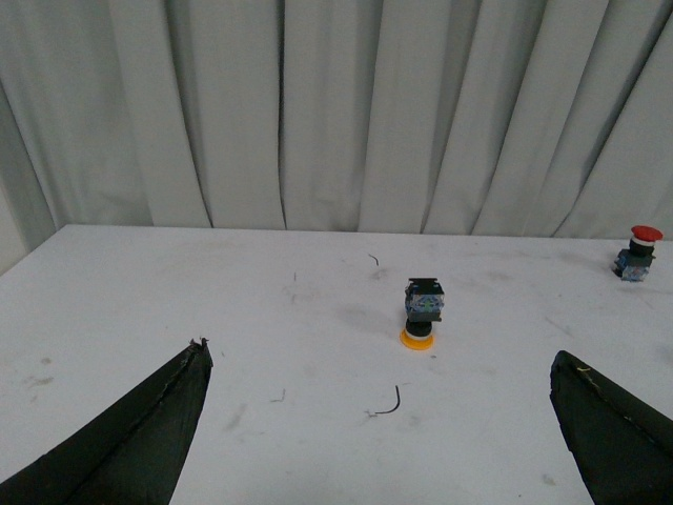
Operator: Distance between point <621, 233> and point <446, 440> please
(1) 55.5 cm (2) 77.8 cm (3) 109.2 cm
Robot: (1)
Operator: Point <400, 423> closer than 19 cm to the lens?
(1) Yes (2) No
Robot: (2)
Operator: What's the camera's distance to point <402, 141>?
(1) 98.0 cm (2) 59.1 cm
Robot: (2)
